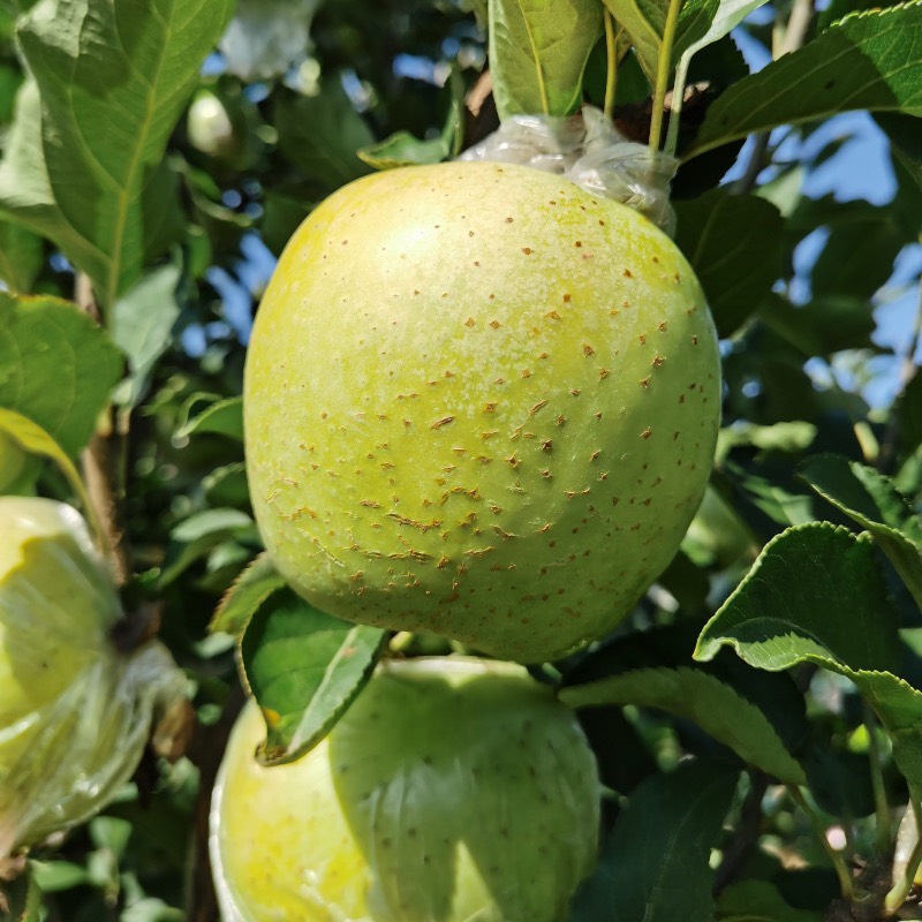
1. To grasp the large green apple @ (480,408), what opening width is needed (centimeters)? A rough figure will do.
8
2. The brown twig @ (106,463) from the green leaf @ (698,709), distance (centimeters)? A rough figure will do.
17
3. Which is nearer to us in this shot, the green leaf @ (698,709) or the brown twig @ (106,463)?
green leaf
